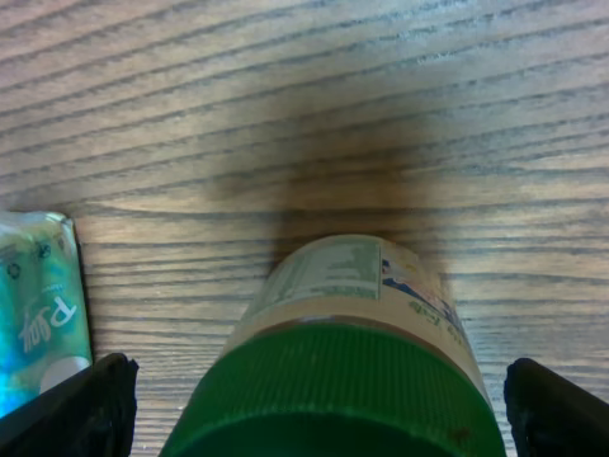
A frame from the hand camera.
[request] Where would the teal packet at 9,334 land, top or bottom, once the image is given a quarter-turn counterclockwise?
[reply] Bottom.
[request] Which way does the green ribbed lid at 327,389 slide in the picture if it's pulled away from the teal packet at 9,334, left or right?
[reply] Right.
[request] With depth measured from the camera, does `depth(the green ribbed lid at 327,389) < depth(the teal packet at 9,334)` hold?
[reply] Yes.
